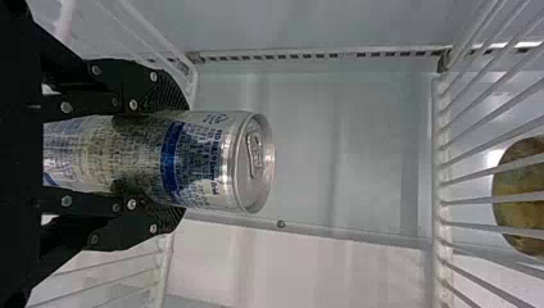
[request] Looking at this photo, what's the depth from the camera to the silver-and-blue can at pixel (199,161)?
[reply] The camera is 0.13 m from the silver-and-blue can at pixel (199,161).
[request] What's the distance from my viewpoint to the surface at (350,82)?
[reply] The camera is 0.32 m from the surface at (350,82).
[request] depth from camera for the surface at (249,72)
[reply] 0.35 m.
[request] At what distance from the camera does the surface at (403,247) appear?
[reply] 0.27 m, roughly.
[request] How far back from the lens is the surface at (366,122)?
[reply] 0.31 m, roughly.
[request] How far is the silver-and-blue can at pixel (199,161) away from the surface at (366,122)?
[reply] About 0.23 m, straight-line.
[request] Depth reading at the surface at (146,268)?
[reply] I'd estimate 0.31 m.
